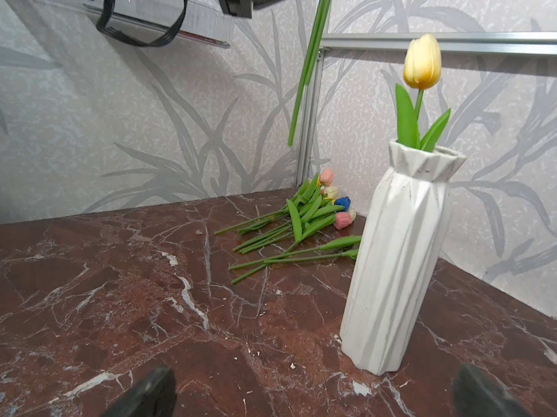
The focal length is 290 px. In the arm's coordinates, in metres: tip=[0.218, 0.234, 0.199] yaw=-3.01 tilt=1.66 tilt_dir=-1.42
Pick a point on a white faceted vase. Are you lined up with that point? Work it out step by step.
White faceted vase: pixel (394, 266)
Spot straight below the gripper: below the picture
Offset right in the picture ≈ 0.093 m
Offset up in the picture ≈ 0.177 m
Picture right, in the arm's axes = (cos(yaw), sin(yaw)) = (cos(-3.01), sin(-3.01)) = (-0.991, -0.131)
Picture up, in the arm's axes = (-sin(yaw), cos(yaw)) = (0.131, -0.991)
Move = offset right · picture right + offset up · picture up = 0.093 · (-0.991, -0.131) + 0.177 · (0.131, -0.991) = (-0.069, -0.188) m
Target = tip + move = (0.218, 0.234) + (-0.069, -0.188) = (0.149, 0.046) m
Distance to move = √((-0.069)² + (-0.188)²) = 0.200 m
Lined up (within 0.02 m)? 0.200 ≥ 0.02, so no
